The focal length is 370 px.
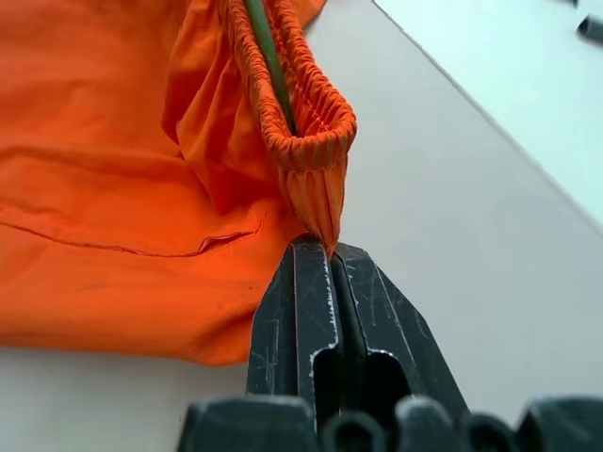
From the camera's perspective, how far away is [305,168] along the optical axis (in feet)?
0.241

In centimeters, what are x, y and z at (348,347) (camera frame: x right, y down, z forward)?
(0.9, 2.0, 6.2)

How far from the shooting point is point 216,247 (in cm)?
12.5

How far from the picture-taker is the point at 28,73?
189 millimetres

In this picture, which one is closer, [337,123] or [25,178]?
[337,123]

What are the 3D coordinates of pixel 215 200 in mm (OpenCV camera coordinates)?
(-29, -9, 135)

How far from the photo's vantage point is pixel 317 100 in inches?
3.49

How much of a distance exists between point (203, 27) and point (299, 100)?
0.226 feet

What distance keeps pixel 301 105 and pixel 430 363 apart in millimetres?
66

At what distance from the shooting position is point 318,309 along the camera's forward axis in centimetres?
6.4

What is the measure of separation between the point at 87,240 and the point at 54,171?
0.043m

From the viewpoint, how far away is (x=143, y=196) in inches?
6.31

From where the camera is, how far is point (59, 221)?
0.145 m

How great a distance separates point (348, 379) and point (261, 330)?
0.016m

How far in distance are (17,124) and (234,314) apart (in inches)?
6.14

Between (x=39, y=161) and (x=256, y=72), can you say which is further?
(x=39, y=161)

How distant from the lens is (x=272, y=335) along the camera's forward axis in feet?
0.197

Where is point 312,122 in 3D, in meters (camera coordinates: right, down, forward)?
(0.004, -0.024, 0.089)

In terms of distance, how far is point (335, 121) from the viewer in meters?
0.081

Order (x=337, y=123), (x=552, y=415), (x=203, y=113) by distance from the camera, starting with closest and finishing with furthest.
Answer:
(x=552, y=415) → (x=337, y=123) → (x=203, y=113)

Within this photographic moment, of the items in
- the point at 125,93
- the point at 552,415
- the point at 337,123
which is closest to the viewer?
the point at 552,415

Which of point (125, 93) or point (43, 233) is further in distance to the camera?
point (125, 93)

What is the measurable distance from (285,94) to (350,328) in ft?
0.209
